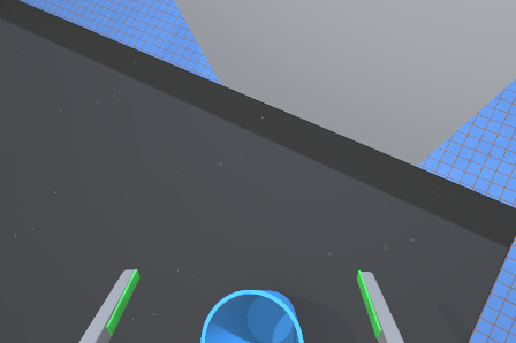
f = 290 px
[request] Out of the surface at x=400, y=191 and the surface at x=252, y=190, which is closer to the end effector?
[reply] the surface at x=252, y=190
